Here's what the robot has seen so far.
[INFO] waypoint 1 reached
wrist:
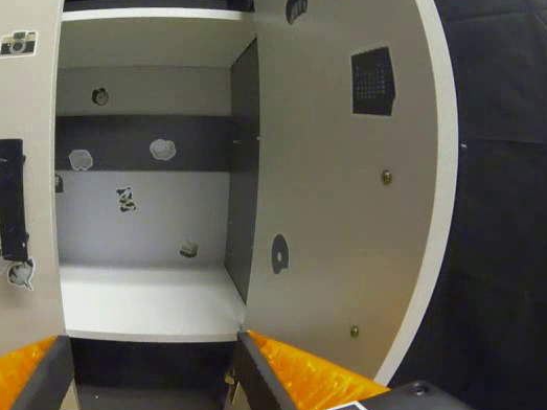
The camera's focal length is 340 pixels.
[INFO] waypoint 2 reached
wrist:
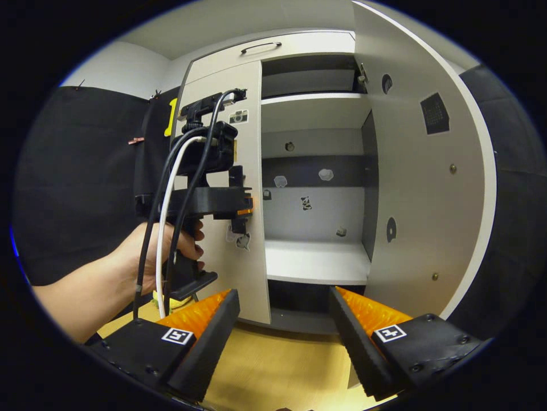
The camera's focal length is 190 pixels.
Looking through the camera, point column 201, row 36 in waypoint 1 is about 42.4 centimetres away.
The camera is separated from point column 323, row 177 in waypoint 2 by 59.6 centimetres.
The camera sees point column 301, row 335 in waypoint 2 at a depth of 45.9 centimetres.
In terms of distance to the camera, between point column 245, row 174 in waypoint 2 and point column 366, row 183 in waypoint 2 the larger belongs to point column 366, row 183 in waypoint 2.
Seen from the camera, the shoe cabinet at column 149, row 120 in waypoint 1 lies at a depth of 57.9 centimetres.
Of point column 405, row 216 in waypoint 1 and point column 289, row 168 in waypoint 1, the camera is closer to point column 405, row 216 in waypoint 1.
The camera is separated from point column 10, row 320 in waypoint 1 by 30.2 centimetres.
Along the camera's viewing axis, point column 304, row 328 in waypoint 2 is 39.2 centimetres out.
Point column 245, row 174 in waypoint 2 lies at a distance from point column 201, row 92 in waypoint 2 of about 30.1 centimetres.
